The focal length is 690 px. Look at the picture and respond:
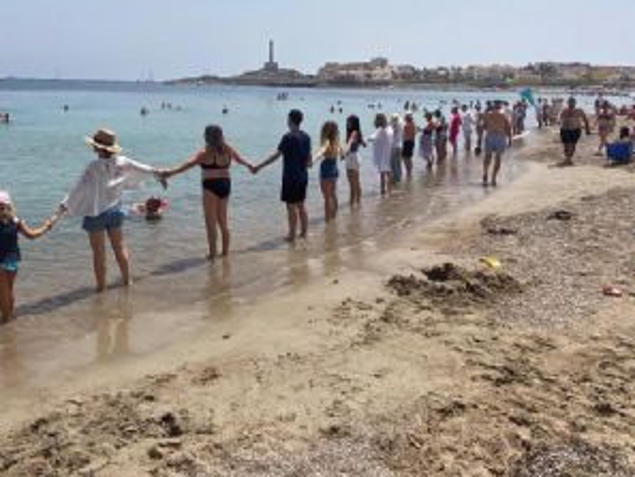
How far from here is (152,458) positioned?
407cm

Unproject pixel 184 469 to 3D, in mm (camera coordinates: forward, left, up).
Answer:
(3901, 722, -1224)

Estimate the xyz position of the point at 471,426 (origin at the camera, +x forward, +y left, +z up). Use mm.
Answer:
(4312, -901, -1088)

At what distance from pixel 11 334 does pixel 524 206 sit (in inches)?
405

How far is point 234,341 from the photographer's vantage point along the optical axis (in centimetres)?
636

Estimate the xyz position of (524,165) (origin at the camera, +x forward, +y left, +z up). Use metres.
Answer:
(22.14, -6.56, 2.37)

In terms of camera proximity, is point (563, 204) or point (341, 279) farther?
point (563, 204)

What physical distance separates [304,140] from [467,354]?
579 cm

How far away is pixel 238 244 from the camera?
1089 cm

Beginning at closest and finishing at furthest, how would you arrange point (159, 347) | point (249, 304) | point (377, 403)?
point (377, 403) < point (159, 347) < point (249, 304)

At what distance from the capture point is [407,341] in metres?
5.95

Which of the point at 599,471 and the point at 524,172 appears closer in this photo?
the point at 599,471

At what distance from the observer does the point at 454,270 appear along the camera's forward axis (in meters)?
8.02

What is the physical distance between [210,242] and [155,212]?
9.47 ft

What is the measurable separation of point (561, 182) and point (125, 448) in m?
15.4

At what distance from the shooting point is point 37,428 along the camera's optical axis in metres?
4.64

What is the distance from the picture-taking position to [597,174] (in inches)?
748

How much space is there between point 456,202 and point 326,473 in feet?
38.8

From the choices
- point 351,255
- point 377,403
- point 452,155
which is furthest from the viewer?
point 452,155

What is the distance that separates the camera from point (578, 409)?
462 centimetres

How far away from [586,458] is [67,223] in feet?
31.4

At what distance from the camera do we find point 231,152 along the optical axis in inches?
374
